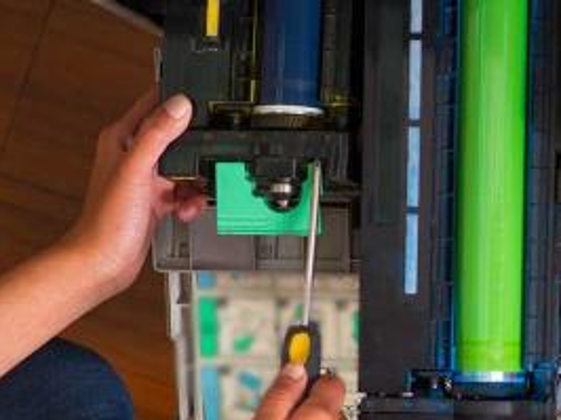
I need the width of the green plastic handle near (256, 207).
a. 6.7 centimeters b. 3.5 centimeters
a.
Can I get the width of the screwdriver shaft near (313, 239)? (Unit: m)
0.005 meters.
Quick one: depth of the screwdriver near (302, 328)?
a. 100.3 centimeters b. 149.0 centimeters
a.
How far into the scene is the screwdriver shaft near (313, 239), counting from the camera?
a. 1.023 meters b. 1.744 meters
a.
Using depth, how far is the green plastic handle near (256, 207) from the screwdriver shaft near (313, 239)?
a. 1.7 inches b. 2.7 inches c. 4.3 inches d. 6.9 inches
a.
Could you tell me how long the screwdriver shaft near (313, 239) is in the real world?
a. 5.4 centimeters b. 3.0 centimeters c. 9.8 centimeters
c.
